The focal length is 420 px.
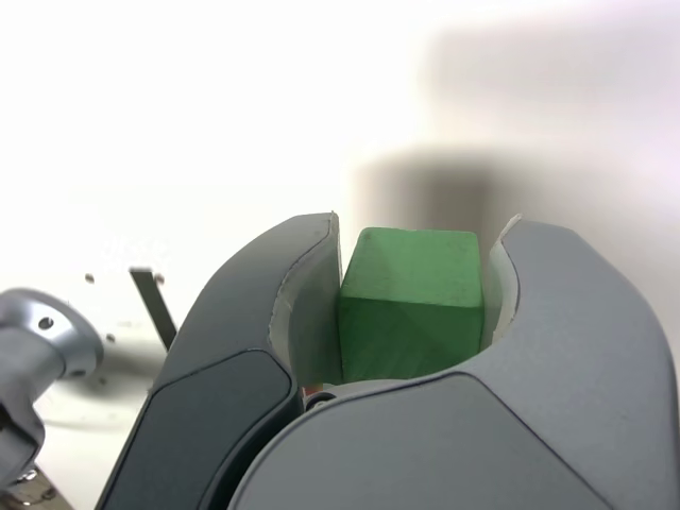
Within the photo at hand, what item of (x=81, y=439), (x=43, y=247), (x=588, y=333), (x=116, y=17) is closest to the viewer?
(x=588, y=333)

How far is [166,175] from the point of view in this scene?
265 mm

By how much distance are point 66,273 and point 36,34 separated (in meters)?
0.179

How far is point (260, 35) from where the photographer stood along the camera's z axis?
8.24 inches

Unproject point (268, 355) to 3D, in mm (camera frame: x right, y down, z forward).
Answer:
(-12, 18, 73)

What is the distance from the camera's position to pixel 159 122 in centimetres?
24.5

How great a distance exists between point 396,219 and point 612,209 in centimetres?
11.8

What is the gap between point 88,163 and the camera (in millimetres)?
270

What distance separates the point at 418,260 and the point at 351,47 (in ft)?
0.440

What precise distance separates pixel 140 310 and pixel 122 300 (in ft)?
0.054

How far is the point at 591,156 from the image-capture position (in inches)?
8.35

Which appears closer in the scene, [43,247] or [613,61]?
[613,61]

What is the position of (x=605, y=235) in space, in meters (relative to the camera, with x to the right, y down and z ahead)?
(0.152, -0.011, 0.233)

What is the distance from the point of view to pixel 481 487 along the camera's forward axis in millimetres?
49

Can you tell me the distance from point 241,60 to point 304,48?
35mm

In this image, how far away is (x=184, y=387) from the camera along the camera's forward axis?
0.227 feet

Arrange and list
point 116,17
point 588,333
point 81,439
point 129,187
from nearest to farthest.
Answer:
point 588,333 < point 116,17 < point 129,187 < point 81,439

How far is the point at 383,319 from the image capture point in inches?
4.48

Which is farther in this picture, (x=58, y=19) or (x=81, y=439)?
(x=81, y=439)

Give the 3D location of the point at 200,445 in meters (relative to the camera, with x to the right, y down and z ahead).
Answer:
(-0.020, 0.028, 0.061)

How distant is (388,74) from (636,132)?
0.412 feet

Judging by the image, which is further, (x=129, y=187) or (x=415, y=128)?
(x=129, y=187)

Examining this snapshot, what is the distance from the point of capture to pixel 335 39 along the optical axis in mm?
204
